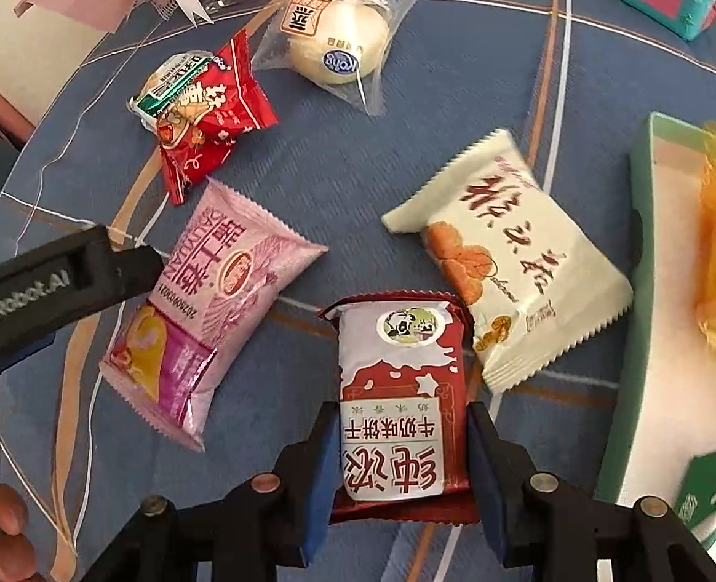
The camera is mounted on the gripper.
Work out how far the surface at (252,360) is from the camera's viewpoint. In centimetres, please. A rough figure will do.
16 cm.
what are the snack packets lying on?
a tablecloth with striped lines
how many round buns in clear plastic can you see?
there's just one.
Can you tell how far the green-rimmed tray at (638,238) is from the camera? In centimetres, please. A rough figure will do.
12 cm.
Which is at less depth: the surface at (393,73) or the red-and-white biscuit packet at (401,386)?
The red-and-white biscuit packet at (401,386).
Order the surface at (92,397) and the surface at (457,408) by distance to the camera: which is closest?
The surface at (457,408).
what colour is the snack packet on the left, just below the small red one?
it's pink with a purple part at the bottom.
